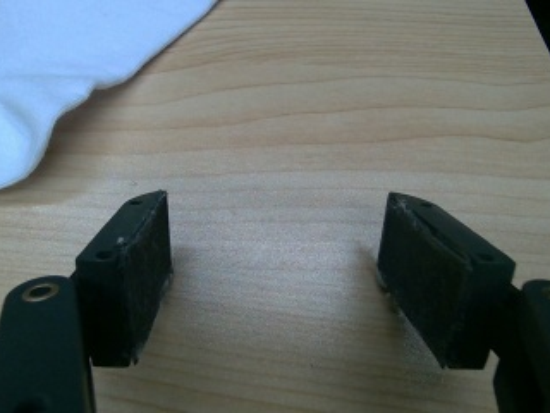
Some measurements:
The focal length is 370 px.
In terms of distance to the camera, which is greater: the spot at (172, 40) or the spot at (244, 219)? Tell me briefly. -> The spot at (172, 40) is farther.
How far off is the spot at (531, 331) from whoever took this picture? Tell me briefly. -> Estimated at 5.6 cm.
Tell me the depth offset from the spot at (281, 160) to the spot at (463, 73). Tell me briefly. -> About 2.6 cm further away.
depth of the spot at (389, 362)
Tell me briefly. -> Approximately 9.5 cm.
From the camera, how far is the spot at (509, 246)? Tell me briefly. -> 11.3 cm.
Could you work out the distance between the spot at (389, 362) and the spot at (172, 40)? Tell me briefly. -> 13.8 cm or so.
